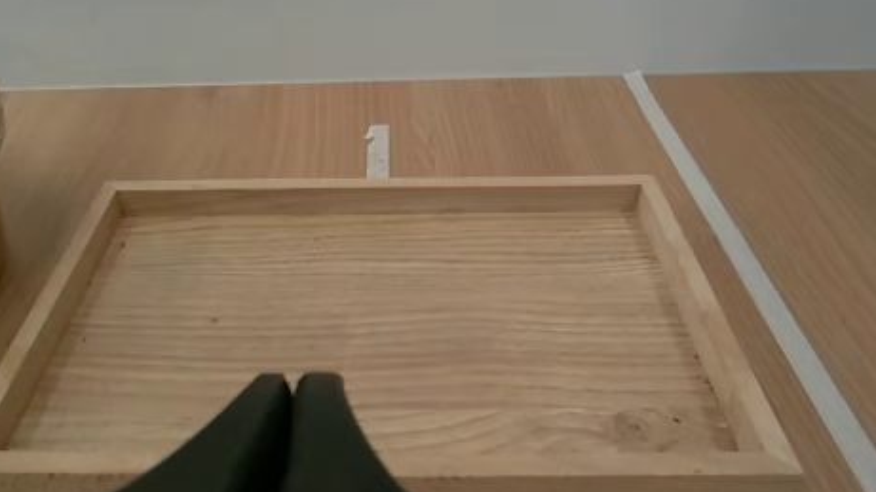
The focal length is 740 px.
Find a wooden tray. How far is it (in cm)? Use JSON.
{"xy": [533, 346], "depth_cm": 27.8}
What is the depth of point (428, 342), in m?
0.28
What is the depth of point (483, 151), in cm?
40.8
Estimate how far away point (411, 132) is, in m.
0.43
